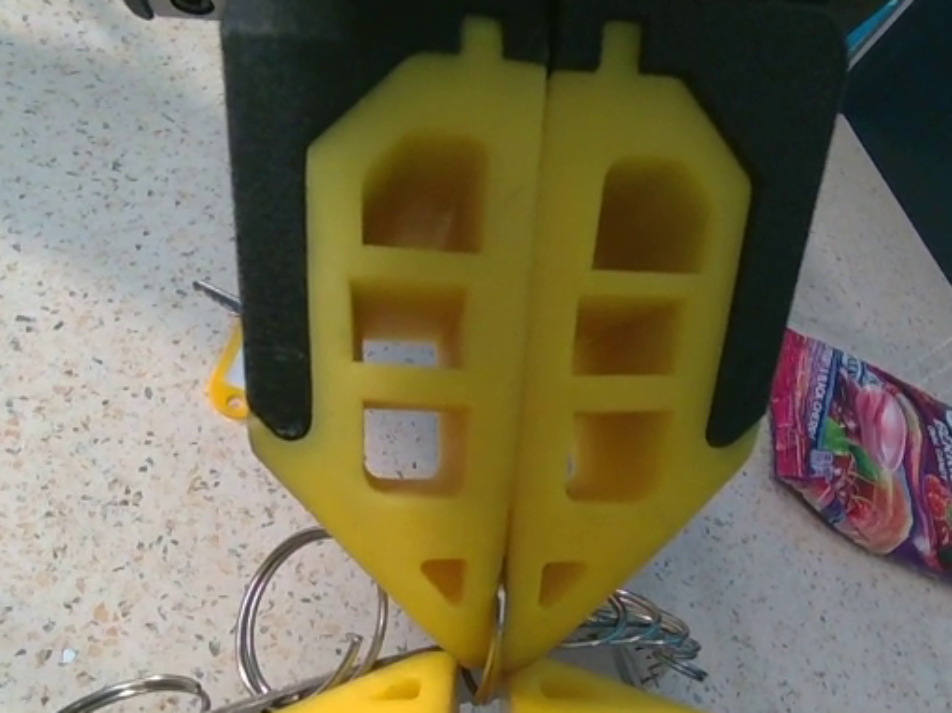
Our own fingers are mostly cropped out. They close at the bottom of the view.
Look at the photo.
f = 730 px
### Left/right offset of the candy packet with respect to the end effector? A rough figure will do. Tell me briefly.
Estimate: 207 mm to the right.

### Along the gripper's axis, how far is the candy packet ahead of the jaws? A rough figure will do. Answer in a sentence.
The candy packet is 253 mm ahead.

